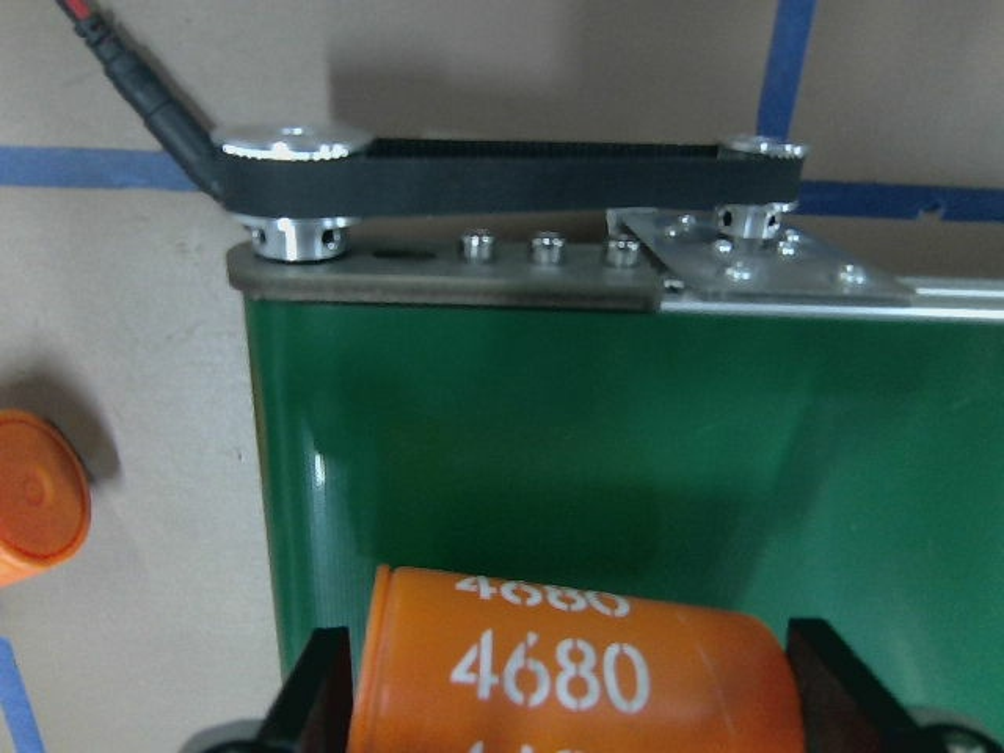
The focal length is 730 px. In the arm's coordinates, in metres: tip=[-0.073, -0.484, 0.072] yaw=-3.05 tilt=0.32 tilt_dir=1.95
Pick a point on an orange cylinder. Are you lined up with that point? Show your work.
Orange cylinder: at (573, 676)
Where the gripper would land: (554, 603)
Error right in the image ≈ -0.002 m
Error up in the image ≈ 0.018 m (measured parallel to the ground, though from here the point appears below the landing spot)
Image right, in the arm's axes = (cos(yaw), sin(yaw)) = (cos(-3.05), sin(-3.05)) = (-0.996, -0.091)
Image up, in the arm's axes = (-sin(yaw), cos(yaw)) = (0.091, -0.996)
Move = error right · image right + error up · image up = -0.002 · (-0.996, -0.091) + 0.018 · (0.091, -0.996) = (0.004, -0.018) m
New position = tip + move = (-0.073, -0.484) + (0.004, -0.018) = (-0.069, -0.502) m
Distance to move = √(0.004² + (-0.018)²) = 0.018 m
Lined up (within 0.02 m)? 0.018 < 0.02, so yes
